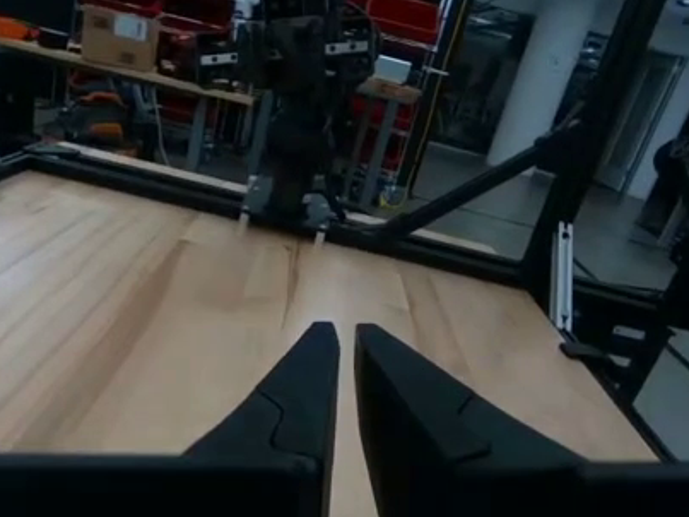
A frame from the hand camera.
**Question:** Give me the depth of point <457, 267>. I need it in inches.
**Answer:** 31.6 in

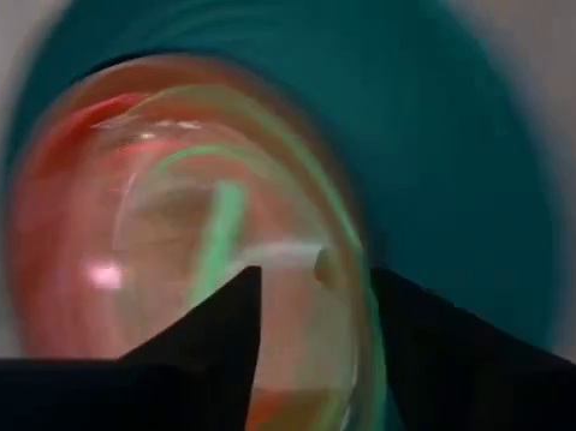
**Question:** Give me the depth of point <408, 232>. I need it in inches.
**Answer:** 5.9 in

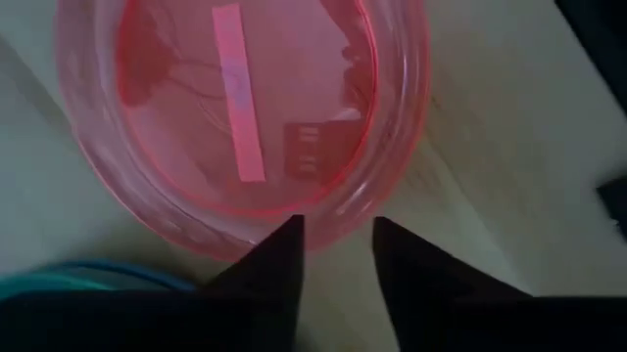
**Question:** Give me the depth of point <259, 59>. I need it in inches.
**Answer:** 5.3 in

